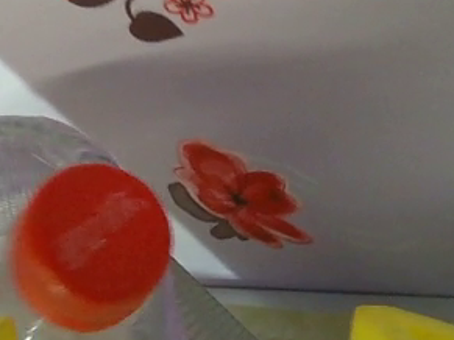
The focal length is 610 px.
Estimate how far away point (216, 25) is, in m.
0.263
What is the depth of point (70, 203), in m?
0.115
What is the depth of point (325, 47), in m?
0.254
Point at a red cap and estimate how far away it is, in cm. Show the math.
Location: (91, 242)
Endpoints: (43, 315), (137, 179)
Size in pixels = sqrt((137 - 43)^2 + (315 - 179)^2) = 165 px
Physical size: about 3.2 cm
Depth = focal length * physical size / size in pixels = 610 * 3.2 / 165 = 11.8 cm
